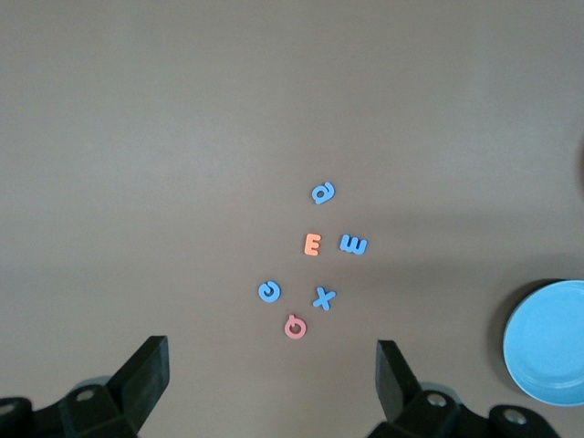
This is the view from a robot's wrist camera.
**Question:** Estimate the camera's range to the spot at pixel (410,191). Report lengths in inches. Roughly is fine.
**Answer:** 21 in.

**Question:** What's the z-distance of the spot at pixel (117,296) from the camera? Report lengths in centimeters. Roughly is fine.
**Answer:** 55 cm.

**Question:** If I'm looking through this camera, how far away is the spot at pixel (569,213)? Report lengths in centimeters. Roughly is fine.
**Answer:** 53 cm.

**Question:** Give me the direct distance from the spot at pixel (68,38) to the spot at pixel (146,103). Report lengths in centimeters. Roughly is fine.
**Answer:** 14 cm.

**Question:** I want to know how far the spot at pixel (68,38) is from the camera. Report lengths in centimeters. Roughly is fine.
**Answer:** 51 cm.

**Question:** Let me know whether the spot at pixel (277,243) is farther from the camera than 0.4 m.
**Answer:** Yes.

